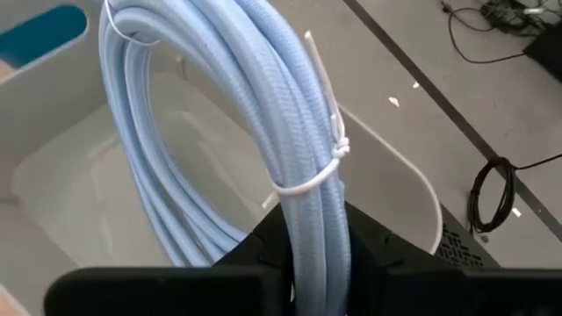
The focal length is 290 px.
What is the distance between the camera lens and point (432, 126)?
4.221 feet

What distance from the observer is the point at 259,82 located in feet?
0.211

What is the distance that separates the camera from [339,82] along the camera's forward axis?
1277 millimetres

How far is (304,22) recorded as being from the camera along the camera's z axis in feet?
4.506

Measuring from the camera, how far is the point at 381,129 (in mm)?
1228

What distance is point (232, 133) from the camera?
0.640 ft

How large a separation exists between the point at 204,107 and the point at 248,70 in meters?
0.142

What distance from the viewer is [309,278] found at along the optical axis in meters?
0.071

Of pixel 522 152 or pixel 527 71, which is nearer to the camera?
pixel 522 152

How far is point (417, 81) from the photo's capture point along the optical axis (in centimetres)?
137.0

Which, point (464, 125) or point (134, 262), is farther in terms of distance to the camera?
point (464, 125)

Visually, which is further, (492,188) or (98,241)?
(492,188)

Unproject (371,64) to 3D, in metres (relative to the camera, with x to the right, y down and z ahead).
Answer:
(0.426, -0.452, 1.353)

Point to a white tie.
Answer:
(309,179)

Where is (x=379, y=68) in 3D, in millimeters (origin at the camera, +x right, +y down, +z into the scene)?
(464, -431, 1353)

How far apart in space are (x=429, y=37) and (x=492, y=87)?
0.410 m

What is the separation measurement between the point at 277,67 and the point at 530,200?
5.318 feet

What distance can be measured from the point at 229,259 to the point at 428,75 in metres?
1.588

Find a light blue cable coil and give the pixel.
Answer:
(219, 114)
